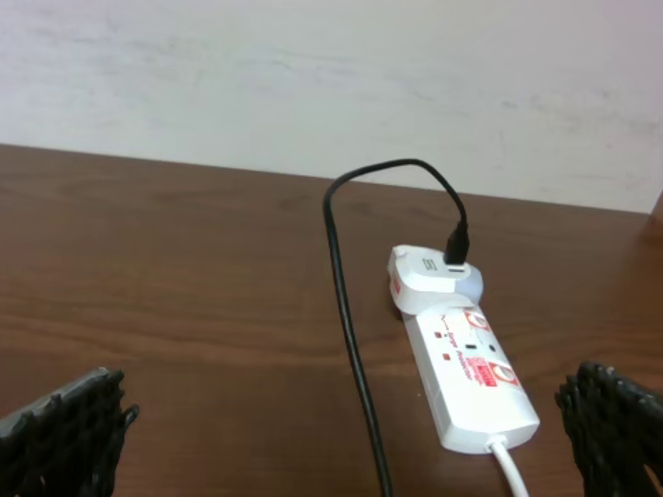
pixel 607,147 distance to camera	62.7 centimeters
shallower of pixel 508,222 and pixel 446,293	pixel 446,293
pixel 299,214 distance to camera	51.2 centimeters
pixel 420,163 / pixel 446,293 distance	30.2 centimeters
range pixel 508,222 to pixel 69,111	56.5 centimeters
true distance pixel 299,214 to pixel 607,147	45.5 centimeters
